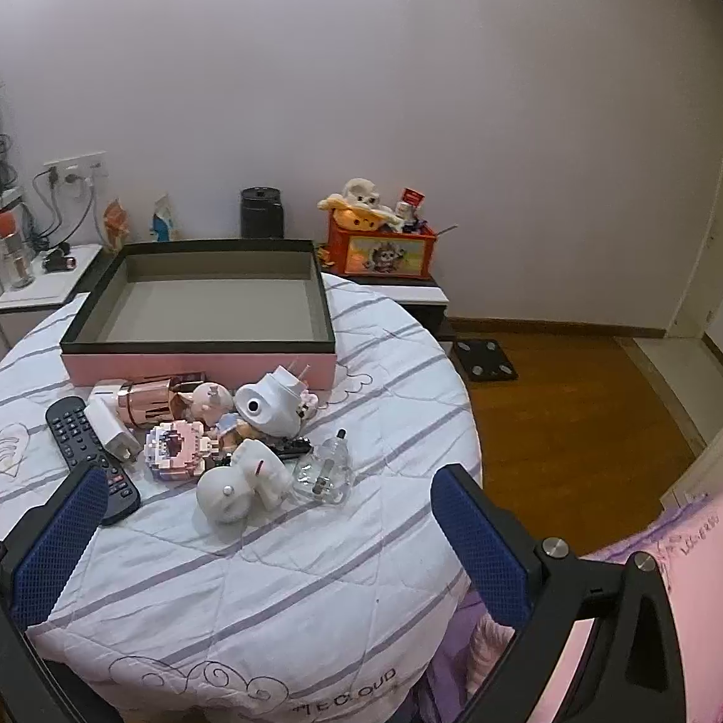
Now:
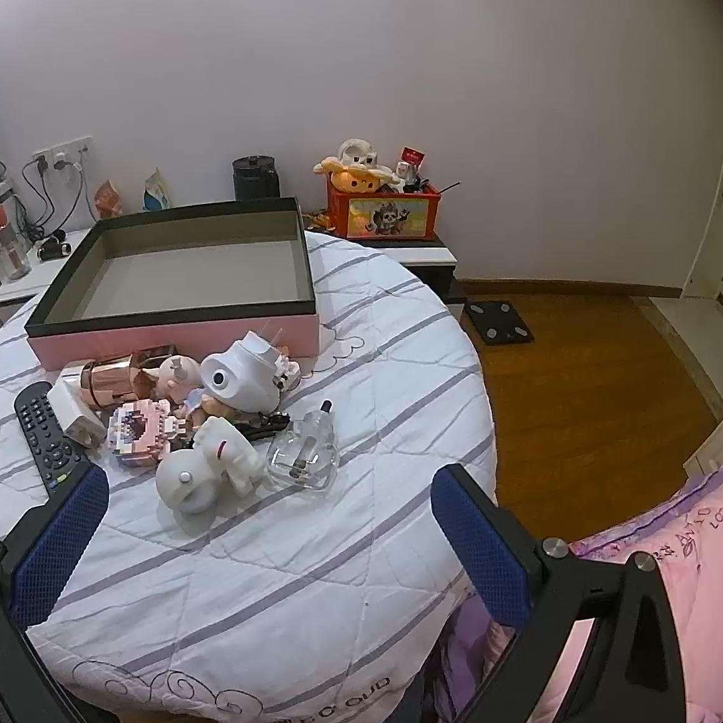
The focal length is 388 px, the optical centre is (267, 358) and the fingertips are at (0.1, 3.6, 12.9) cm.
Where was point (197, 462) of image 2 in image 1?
[237, 477]
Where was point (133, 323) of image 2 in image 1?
[165, 349]
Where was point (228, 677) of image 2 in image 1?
[261, 665]
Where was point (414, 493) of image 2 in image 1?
[416, 509]
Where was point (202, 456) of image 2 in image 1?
[241, 473]
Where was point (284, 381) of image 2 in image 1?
[305, 411]
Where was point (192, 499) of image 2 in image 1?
[230, 509]
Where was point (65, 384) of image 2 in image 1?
[103, 401]
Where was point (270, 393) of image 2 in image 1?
[295, 421]
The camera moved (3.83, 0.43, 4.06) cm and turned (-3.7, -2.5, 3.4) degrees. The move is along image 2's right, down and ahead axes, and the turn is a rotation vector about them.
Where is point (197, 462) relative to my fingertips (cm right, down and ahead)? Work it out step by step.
In image 1: (237, 477)
Lens distortion: small
Without the rotation = (237, 477) rotated by (3.7, 2.5, -3.4) degrees = (261, 451)
Shift in x = 261 − 197 = 64 px
Pixels from centre = 261 − 267 = -6 px
Depth = (focal length × move right − pixels from centre × move ahead) ÷ shift = (388 × 3.83 − (-6) × 4.06) ÷ 64 = (1486.04 − (-24.36)) ÷ 64 = 1510.4 ÷ 64 = 23.6 cm
Right of the camera ≈ -4.4 cm
Down from the camera ≈ 6.5 cm
Offset = (right, down, depth) − fingertips = (-4.4, 6.5, 23.6) − (0.1, 3.6, 12.9) = (-4.5, 2.9, 10.7) cm
Would closing now pinch that exact spot? no
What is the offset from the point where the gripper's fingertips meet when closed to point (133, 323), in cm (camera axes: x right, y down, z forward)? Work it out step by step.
In image 1: (165, 349)
Lens distortion: too large to triangulate
Estimated depth ≈ 32.3 cm
Right of the camera ≈ -11.7 cm
Down from the camera ≈ -3.0 cm
Offset = (right, down, depth) − fingertips = (-11.7, -3.0, 32.3) − (0.1, 3.6, 12.9) = (-11.8, -6.6, 19.4) cm
Would closing now pinch that exact spot? no
